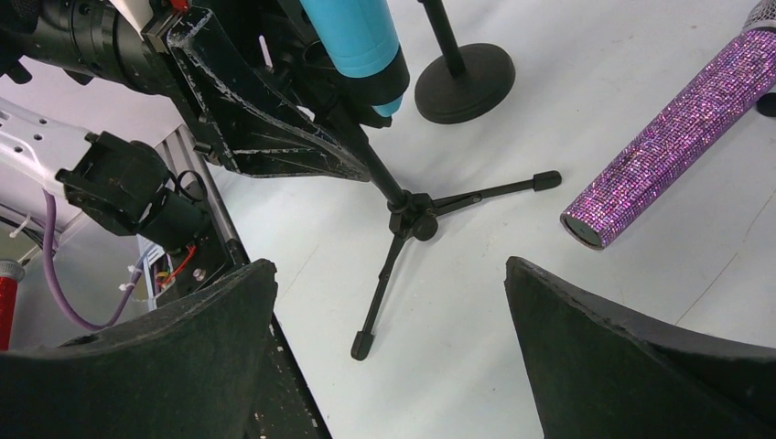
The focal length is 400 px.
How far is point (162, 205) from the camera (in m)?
0.44
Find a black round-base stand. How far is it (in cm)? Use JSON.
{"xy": [467, 80], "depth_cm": 41.1}
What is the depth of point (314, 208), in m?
0.43
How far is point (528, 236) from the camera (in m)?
0.31
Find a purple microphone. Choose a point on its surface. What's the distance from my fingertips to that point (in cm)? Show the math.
Where the fingertips would meet: pixel (389, 266), depth ≈ 14.9 cm
Purple microphone: pixel (737, 78), depth ≈ 26.1 cm
Ahead = object depth − fingertip depth = 26.1 − 14.9 = 11.2 cm
Right of the fingertips ≈ 23.2 cm
Down from the fingertips ≈ -11.3 cm
Straight-line distance = √(ahead² + right² + down²) = √(11.2² + 23.2² + (-11.3)²) = 28.1 cm
